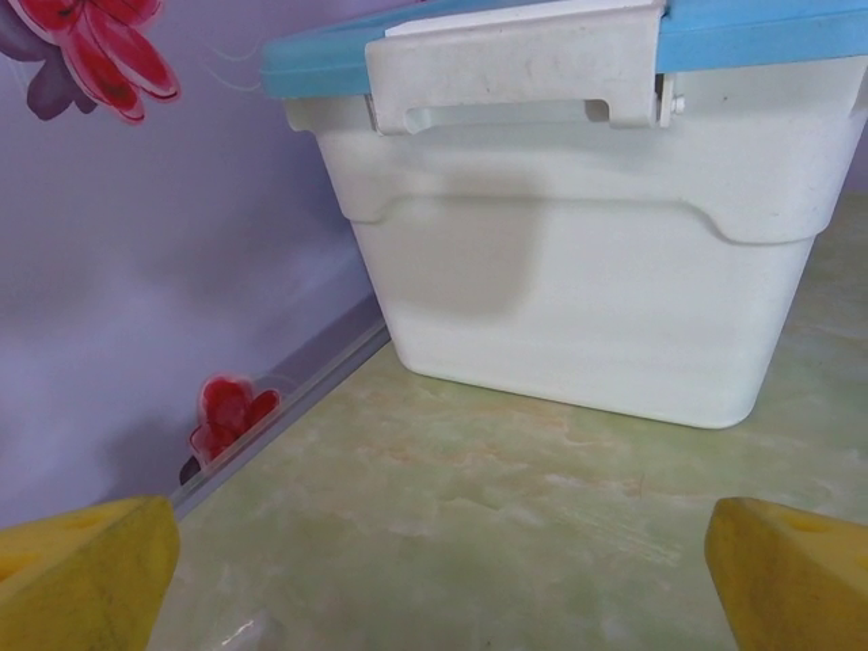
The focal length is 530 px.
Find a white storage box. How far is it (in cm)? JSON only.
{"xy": [589, 189], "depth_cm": 19.3}
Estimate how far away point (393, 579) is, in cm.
21.1
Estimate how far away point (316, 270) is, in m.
0.389
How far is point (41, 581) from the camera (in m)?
0.064
